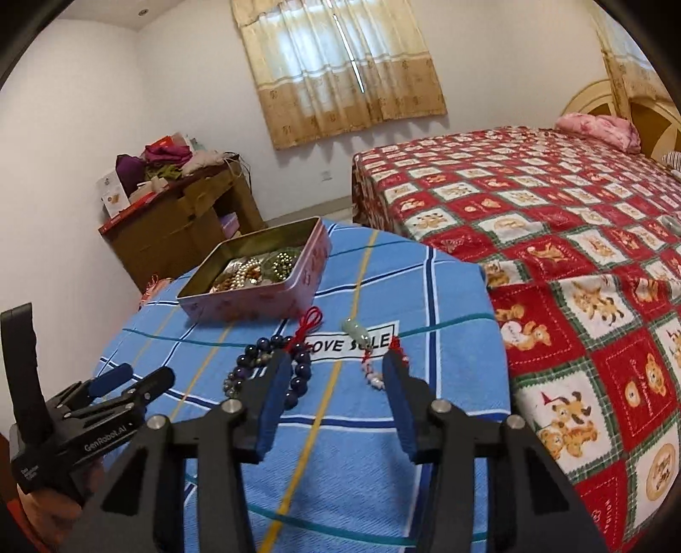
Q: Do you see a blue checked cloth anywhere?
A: yes
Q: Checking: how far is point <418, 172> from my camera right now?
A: 608 millimeters
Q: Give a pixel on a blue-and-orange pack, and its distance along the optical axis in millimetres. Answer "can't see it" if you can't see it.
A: can't see it
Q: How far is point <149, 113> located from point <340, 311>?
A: 2431 millimeters
